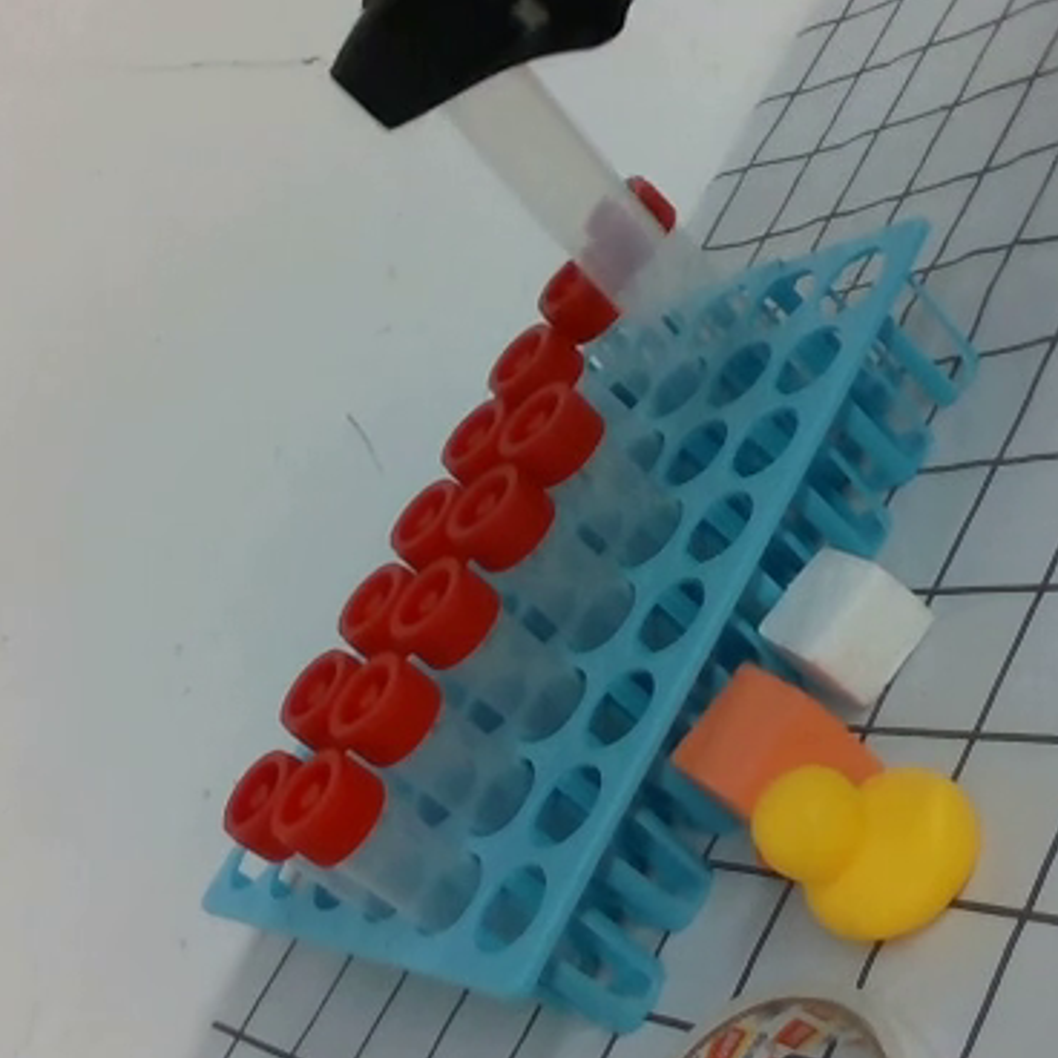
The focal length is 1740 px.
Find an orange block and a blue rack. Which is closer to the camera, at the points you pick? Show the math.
Orange block: pixel (760, 728), depth ≈ 45.8 cm
Blue rack: pixel (786, 389), depth ≈ 54.1 cm
Depths: 45.8 < 54.1
Answer: orange block
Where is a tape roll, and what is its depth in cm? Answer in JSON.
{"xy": [748, 1030], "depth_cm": 42.6}
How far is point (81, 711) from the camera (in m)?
0.636
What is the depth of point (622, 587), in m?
0.524
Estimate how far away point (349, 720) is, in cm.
48.2
